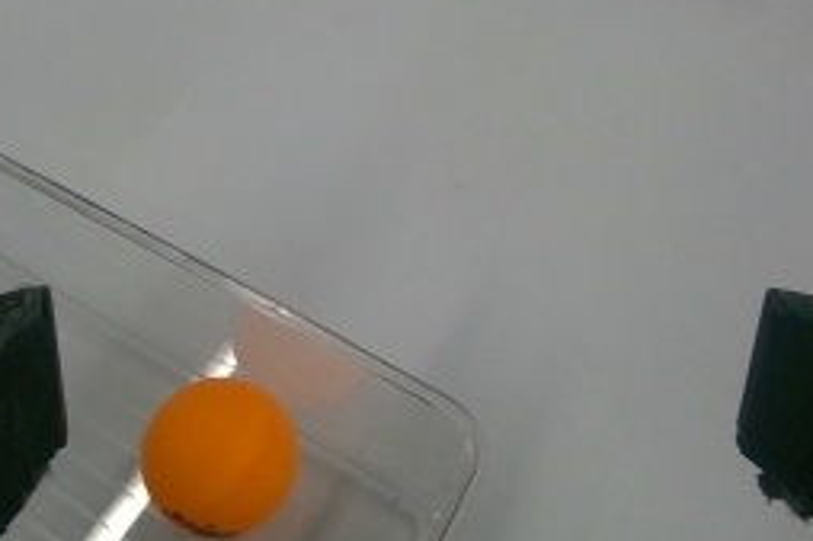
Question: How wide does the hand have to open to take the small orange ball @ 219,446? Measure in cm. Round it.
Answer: 4 cm

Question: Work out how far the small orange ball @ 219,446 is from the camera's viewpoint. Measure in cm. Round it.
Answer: 17 cm

